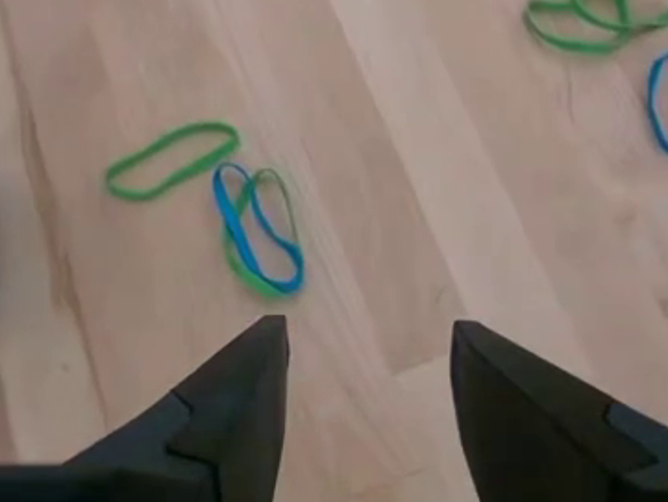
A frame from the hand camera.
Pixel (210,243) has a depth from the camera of 31.8 cm.
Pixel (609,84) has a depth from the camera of 34.4 cm.
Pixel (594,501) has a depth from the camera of 6.2 cm.
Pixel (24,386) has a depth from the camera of 29.8 cm.
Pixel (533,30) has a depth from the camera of 35.2 cm.
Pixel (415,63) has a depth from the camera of 34.6 cm.
